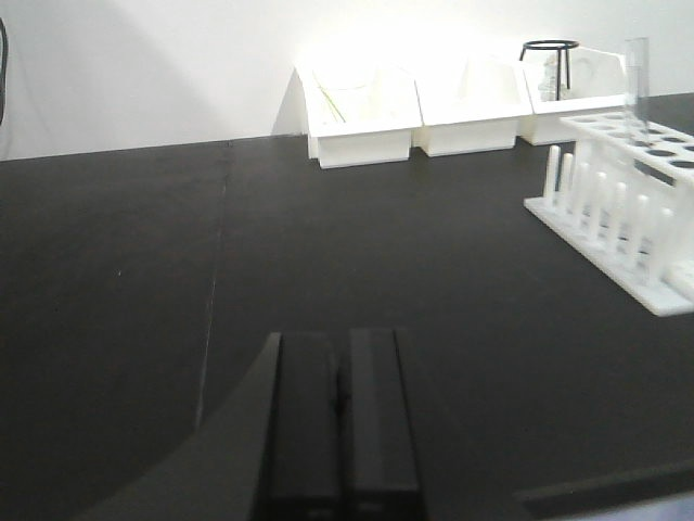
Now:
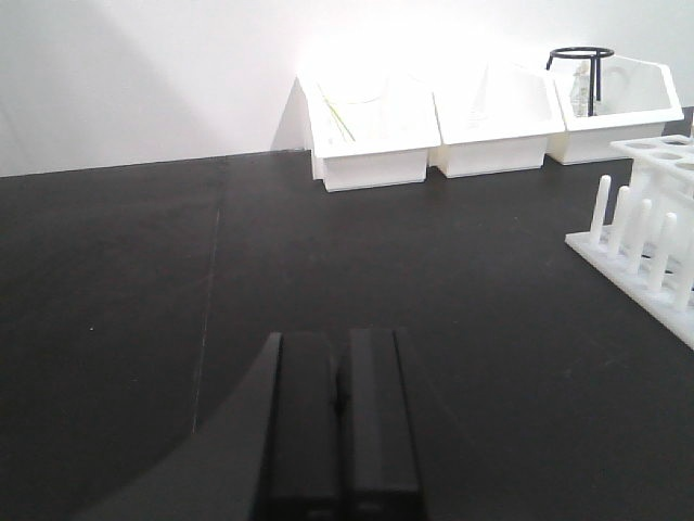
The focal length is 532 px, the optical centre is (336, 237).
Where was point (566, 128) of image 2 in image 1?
[533, 111]
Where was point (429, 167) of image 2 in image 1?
[414, 147]
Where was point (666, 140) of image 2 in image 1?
[607, 116]
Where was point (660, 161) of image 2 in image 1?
[598, 131]
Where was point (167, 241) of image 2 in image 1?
[181, 209]
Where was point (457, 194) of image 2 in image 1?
[436, 170]
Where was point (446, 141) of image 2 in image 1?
[426, 123]
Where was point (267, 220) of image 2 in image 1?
[268, 192]
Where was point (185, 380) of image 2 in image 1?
[202, 308]
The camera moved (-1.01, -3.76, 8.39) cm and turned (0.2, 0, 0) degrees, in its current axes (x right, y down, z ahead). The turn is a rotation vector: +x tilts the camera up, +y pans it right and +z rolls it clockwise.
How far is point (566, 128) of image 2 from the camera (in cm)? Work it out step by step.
Same point in image 1: (533, 111)
Lens distortion: small
Corrected for the turn = (533, 111) rotated by (-0.2, 0, 0) degrees = (533, 113)
Parallax in x = 533 − 566 = -33 px
Pixels from centre = 533 − 336 = 197 px
Depth = (focal length × move right − pixels from centre × move ahead) ÷ parallax = (532 × (-1.01) − 197 × 8.39) ÷ (-33) = (-537.32 − 1652.83) ÷ (-33) = -2190.15 ÷ (-33) = 66.4 cm
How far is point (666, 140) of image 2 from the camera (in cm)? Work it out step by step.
Same point in image 1: (607, 116)
Lens distortion: small
Corrected for the turn = (607, 116) rotated by (-0.2, 0, 0) degrees = (607, 118)
Parallax in x = 607 − 666 = -59 px
Pixels from centre = 607 − 336 = 271 px
Depth = (focal length × move right − pixels from centre × move ahead) ÷ parallax = (532 × (-1.01) − 271 × 8.39) ÷ (-59) = (-537.32 − 2273.69) ÷ (-59) = -2811.01 ÷ (-59) = 47.6 cm
